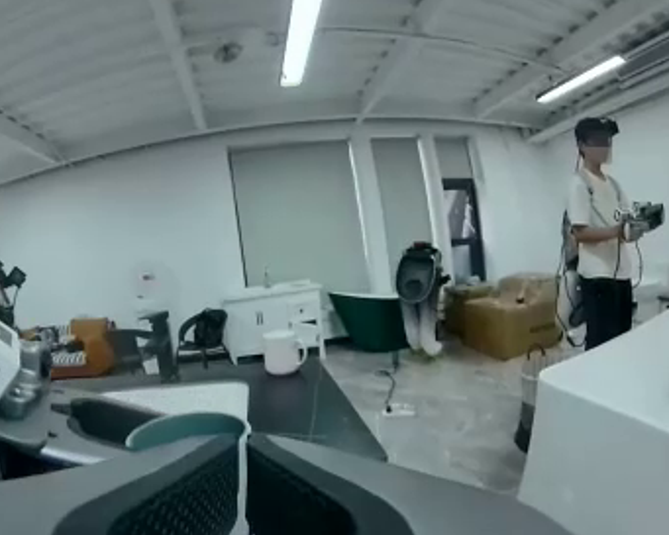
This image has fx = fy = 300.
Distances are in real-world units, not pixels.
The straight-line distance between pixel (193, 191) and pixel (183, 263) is 87 centimetres.
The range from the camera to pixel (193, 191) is 315 centimetres.
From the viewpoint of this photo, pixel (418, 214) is 408 centimetres away.
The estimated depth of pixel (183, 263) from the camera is 310 centimetres.
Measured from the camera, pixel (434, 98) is 373 centimetres away.
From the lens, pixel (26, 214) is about 246 centimetres away.
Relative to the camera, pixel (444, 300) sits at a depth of 369 centimetres.
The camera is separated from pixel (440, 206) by 410 centimetres.
